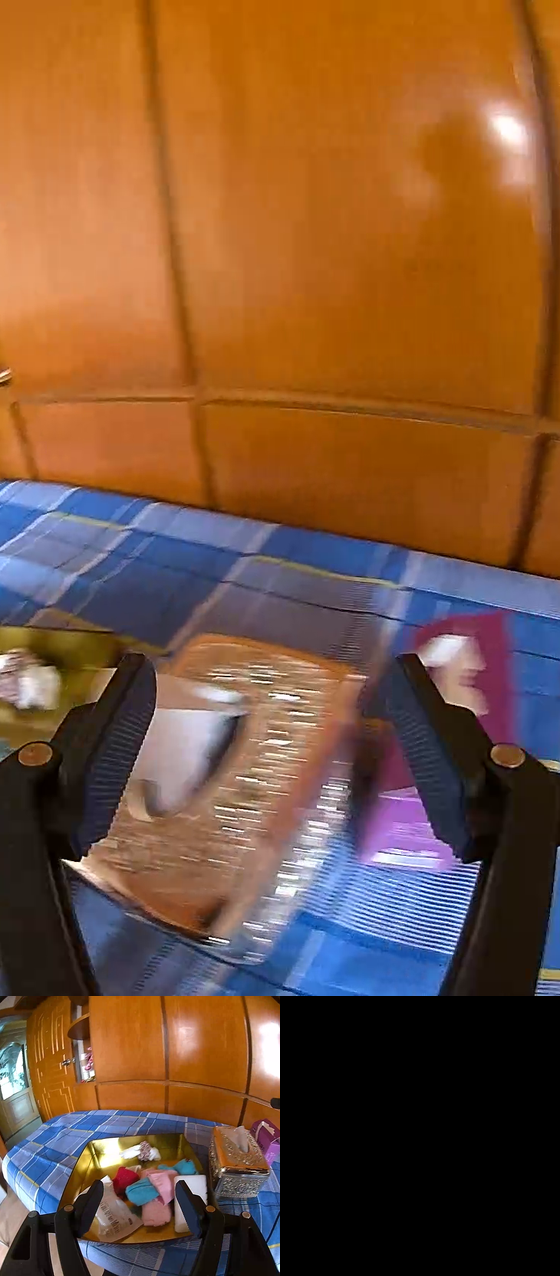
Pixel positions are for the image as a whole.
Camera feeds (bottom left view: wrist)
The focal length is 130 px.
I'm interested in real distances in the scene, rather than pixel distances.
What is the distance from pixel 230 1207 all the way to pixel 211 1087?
48.1 cm

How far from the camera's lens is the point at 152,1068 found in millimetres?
537

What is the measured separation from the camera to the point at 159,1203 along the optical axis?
197mm

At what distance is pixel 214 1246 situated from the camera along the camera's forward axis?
3.8 cm

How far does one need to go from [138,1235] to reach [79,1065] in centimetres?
143.5

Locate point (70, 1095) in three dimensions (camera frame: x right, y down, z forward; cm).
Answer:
(-73.4, -43.8, 122.8)

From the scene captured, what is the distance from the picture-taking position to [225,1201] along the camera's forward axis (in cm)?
21.4

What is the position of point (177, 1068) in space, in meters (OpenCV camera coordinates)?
(0.161, -0.294, 0.503)

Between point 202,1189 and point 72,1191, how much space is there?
0.257 meters

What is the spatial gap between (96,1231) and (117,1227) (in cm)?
5.5

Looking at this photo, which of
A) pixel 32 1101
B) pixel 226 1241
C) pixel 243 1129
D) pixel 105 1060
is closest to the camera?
pixel 226 1241

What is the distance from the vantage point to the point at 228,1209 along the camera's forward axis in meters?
0.196

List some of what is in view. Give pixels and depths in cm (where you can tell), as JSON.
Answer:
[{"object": "plastic packet", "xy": [114, 1218], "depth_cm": 18.0}, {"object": "floral band", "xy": [142, 1153]}, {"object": "white pack", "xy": [191, 1185]}, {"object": "red cloth", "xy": [124, 1179], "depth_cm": 25.1}, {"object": "ornate silver tissue box", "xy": [237, 1164], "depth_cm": 18.0}, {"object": "purple tissue box", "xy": [267, 1136]}]

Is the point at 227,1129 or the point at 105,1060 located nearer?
the point at 227,1129

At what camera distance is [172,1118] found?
1.852ft

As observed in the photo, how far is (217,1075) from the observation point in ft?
1.485

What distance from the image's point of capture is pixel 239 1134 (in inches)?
8.01

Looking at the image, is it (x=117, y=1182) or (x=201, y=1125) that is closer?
(x=117, y=1182)
